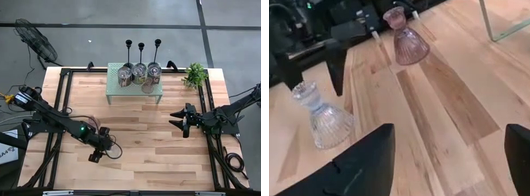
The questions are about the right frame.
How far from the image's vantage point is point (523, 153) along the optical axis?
8.7 cm

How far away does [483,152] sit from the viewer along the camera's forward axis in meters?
0.311

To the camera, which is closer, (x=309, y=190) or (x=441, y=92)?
(x=309, y=190)

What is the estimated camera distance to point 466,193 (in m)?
0.284

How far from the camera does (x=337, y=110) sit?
45.3 cm

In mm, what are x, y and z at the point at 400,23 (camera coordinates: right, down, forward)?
(3, -132, 510)

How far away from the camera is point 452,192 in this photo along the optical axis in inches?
11.50

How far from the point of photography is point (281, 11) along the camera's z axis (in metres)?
0.373

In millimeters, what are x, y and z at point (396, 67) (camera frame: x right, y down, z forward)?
(-3, -56, 544)

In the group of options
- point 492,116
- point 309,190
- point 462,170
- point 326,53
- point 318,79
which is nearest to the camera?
point 309,190

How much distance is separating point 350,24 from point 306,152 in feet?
0.678

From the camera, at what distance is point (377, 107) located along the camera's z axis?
470 mm

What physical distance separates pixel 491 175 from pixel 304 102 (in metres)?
0.269

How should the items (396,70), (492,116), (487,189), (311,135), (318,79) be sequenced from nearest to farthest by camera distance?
1. (487,189)
2. (492,116)
3. (311,135)
4. (396,70)
5. (318,79)

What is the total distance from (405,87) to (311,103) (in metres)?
0.148

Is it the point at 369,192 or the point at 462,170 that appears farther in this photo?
the point at 462,170

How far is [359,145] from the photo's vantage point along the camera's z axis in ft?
0.284

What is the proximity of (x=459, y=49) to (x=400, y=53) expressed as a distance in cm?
11.0

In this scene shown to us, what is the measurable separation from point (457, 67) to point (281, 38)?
25.7cm

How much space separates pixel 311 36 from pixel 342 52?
48mm

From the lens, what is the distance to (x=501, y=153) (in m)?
0.299

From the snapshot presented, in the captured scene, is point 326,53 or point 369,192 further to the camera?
point 326,53

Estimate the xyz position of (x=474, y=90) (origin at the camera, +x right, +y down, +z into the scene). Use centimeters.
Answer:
(10.5, -1.1, 39.6)
